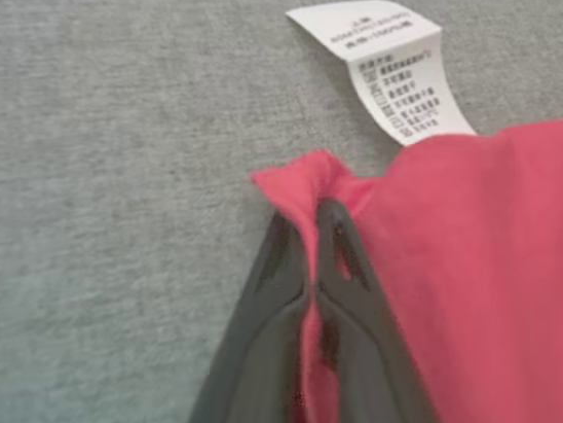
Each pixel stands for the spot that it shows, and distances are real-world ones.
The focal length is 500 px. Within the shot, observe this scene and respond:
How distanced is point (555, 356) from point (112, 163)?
0.103 metres

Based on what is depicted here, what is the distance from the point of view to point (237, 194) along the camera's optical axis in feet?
0.358

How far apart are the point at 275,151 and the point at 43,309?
5.6 centimetres

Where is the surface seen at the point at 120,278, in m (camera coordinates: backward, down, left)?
(-0.098, 0.013, 0.030)

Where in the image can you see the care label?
(389, 69)

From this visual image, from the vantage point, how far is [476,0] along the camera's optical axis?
0.494 ft

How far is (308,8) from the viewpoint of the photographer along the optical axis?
13.5 centimetres

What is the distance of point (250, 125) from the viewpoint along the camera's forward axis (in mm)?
117

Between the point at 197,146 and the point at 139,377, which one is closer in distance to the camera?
the point at 139,377

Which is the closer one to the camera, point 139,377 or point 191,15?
point 139,377

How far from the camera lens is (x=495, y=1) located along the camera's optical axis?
0.152 meters

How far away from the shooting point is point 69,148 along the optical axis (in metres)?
0.107

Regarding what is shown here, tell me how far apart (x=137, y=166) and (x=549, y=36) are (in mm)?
130

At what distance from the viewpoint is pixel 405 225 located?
0.361ft

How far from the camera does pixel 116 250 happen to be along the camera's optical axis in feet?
0.329

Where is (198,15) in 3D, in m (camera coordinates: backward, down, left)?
(-0.128, -0.051, 0.021)

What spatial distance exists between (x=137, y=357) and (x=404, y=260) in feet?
0.183
